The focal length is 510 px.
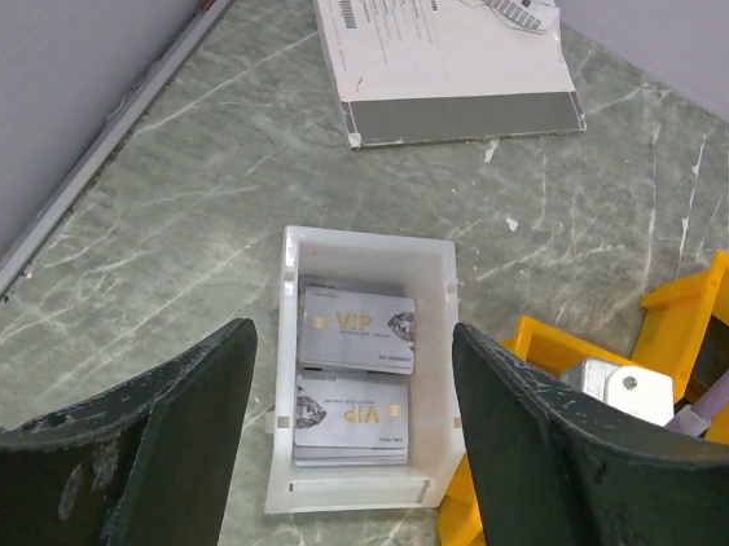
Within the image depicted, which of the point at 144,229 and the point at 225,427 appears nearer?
the point at 225,427

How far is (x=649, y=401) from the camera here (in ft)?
0.774

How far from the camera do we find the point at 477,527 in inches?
12.34

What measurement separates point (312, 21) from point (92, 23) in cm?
20.2

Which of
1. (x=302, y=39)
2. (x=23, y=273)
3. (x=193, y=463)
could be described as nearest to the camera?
(x=193, y=463)

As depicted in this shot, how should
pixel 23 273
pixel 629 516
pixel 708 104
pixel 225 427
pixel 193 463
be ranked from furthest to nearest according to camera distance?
1. pixel 708 104
2. pixel 23 273
3. pixel 225 427
4. pixel 193 463
5. pixel 629 516

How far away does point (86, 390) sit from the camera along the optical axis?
0.342 meters

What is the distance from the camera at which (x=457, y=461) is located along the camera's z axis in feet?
1.069

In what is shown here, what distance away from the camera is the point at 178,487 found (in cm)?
8.9

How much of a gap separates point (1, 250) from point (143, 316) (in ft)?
0.391

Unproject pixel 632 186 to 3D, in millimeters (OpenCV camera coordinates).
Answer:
(278, -89, 526)

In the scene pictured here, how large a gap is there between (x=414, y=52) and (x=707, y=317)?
1.128ft

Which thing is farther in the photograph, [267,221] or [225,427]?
[267,221]

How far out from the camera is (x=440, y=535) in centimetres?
36.4

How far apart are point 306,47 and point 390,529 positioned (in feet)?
1.366

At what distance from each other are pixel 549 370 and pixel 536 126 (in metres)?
0.244

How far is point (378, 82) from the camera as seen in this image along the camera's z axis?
0.466m

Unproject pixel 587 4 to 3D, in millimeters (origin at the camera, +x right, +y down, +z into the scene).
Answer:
(242, -292, 548)

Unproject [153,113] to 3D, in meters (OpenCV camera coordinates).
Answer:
(-0.173, -0.131, 0.411)

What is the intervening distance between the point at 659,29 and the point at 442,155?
294 mm

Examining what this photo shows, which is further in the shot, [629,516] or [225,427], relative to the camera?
[225,427]

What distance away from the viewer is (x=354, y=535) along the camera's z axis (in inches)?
14.21

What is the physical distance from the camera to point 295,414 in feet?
1.200
